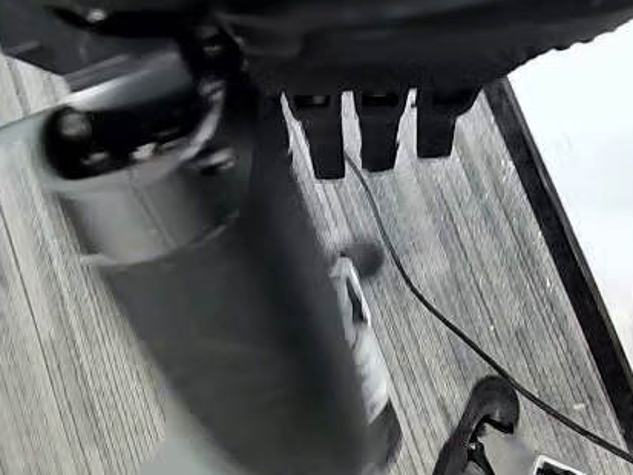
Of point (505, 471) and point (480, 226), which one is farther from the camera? Point (480, 226)
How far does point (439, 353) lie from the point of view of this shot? Roughly 624 mm
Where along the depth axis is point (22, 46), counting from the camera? Roughly 57 mm
